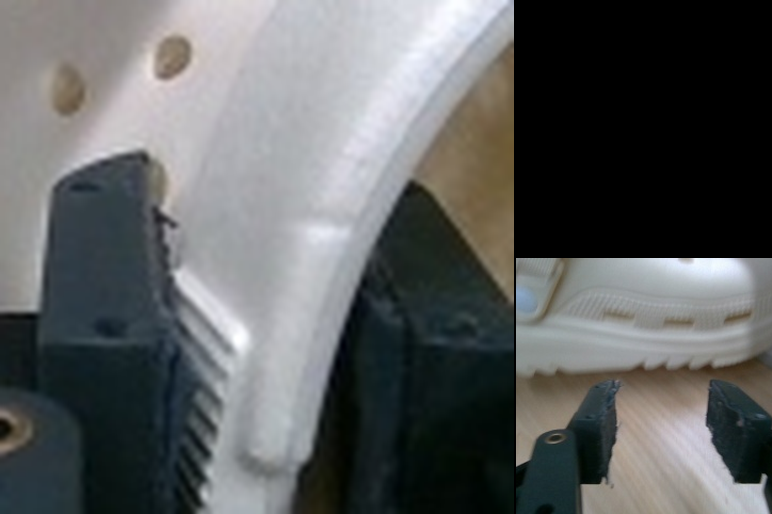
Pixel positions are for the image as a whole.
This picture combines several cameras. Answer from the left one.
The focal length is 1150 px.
**Question:** Is it the case that pixel <50, 18> is closer to the camera than pixel <315, 373>? Return a boolean.
**Answer:** false

**Question:** please estimate depth for pixel <114, 288>
Use meters.
**Answer:** 0.088 meters

**Question:** Would pixel <246, 283> be more than 0.063 meters from the camera in this shot? Return a boolean.
**Answer:** true

**Question:** Estimate depth: pixel <336, 437>. Use meters.
**Answer:** 0.093 meters

**Question:** Pixel <426, 336> — depth, in meters?
**Answer:** 0.081 meters

**Question:** What's the length of the vector from pixel <50, 18> to pixel <325, 103>, in meters?
**Answer:** 0.084 meters

**Question:** If I drew a straight line from pixel <426, 336> to pixel <315, 373>, how long would it be, in meters?
**Answer:** 0.008 meters

